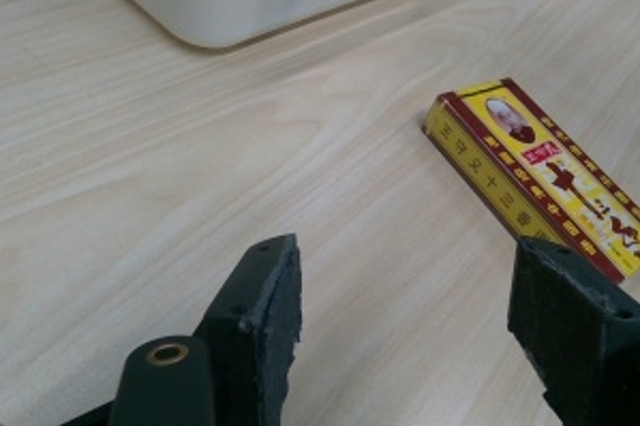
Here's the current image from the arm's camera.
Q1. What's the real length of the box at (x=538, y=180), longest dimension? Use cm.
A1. 12.0

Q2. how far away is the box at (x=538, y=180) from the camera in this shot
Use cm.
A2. 21.3

